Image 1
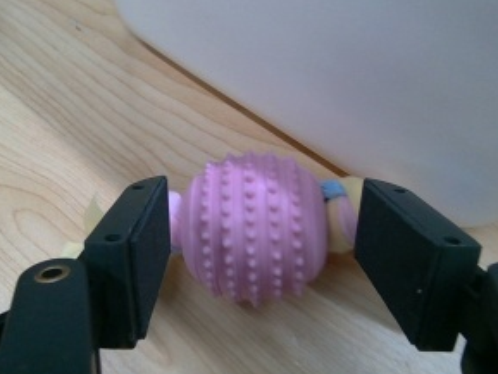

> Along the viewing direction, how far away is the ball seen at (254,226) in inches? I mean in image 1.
4.8 in
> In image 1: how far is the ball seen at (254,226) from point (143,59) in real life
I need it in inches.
6.1 in
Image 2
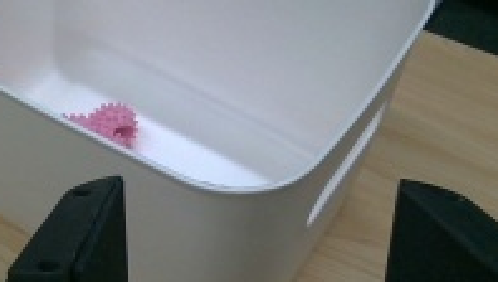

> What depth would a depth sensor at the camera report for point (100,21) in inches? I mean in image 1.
9.7 in
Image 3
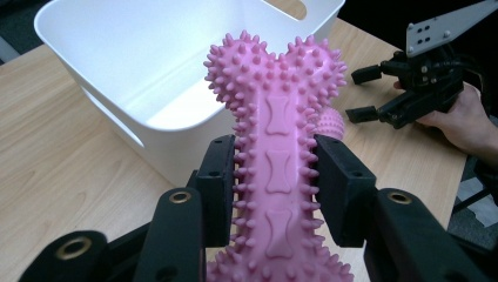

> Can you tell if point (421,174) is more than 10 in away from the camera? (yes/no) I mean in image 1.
No
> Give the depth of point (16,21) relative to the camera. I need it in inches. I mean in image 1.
9.7 in
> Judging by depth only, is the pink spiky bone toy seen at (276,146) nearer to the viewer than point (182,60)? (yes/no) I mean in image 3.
Yes
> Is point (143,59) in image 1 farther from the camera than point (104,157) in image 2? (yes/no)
Yes
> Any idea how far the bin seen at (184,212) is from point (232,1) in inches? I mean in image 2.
7.9 in
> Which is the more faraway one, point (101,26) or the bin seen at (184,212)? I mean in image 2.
Point (101,26)
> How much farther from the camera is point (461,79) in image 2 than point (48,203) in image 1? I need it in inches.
11.2 in
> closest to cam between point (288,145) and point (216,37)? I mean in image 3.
Point (288,145)
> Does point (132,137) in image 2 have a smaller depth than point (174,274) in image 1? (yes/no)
No
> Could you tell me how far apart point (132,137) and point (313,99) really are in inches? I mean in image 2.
4.7 in
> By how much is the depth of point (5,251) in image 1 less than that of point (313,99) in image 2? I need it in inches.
7.7 in
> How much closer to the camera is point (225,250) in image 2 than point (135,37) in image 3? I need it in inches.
3.8 in
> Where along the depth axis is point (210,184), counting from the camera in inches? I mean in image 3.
2.9 in
